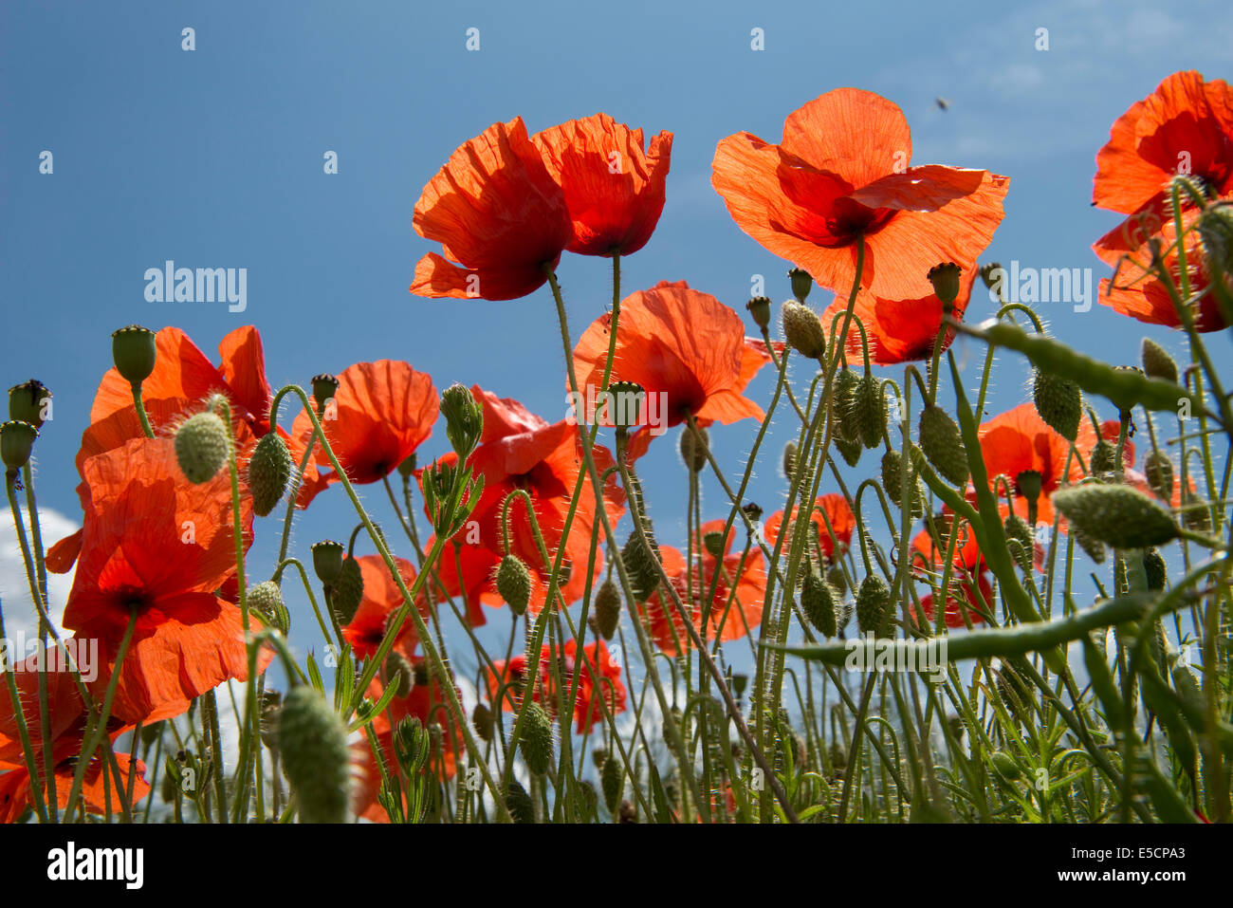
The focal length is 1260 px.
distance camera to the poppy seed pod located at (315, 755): 17.1 cm
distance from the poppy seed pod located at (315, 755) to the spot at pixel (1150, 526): 11.9 cm
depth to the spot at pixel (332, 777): 17.1 cm
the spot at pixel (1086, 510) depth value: 17.6 cm
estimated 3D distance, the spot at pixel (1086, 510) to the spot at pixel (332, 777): 11.0 cm
